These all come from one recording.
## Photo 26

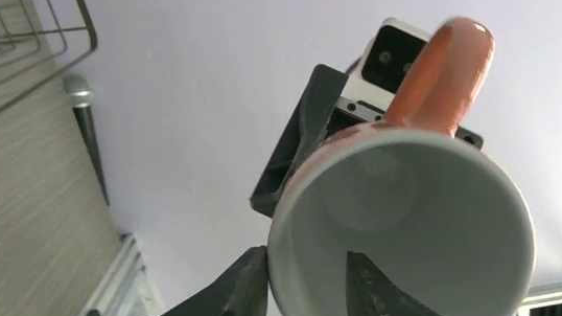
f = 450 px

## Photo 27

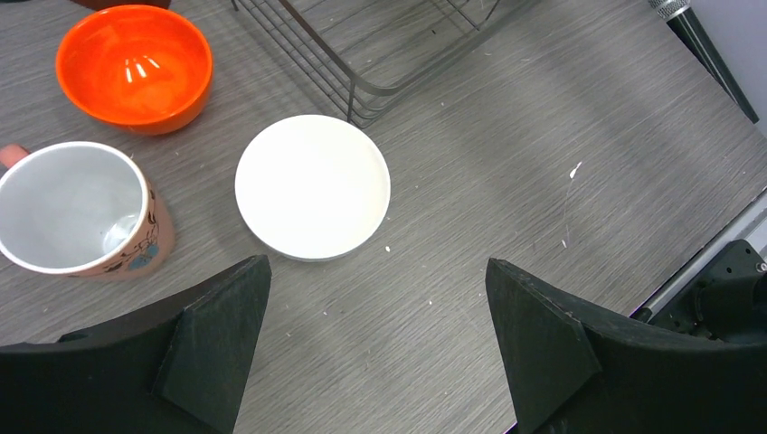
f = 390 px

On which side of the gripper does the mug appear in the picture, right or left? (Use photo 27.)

left

